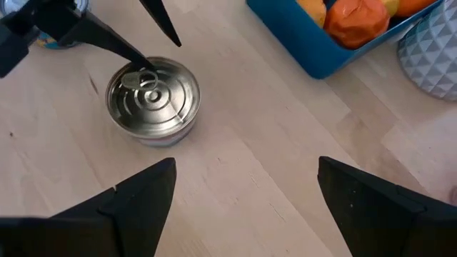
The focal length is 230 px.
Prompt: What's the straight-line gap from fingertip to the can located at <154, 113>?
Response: 0.127 meters

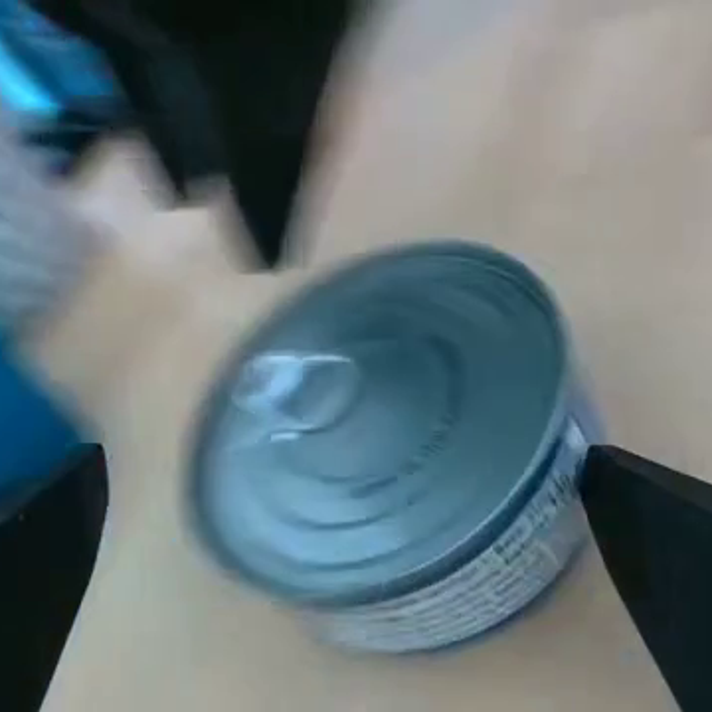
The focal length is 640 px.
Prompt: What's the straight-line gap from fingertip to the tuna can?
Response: 0.020 meters

